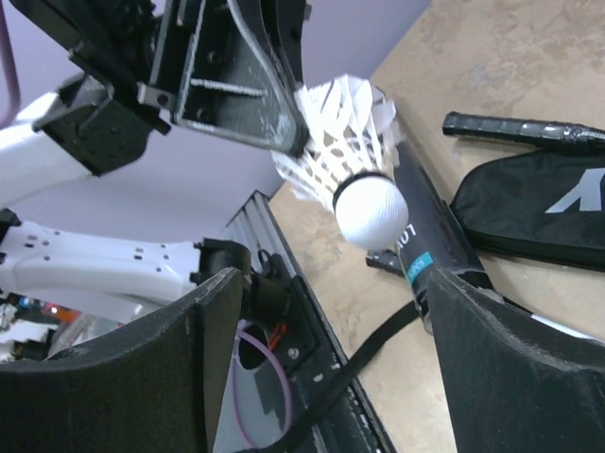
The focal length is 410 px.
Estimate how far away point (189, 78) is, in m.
0.208
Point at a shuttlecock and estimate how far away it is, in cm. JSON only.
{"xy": [340, 174], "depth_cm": 15.9}
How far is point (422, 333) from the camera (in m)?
0.422
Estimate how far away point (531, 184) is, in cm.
39.5
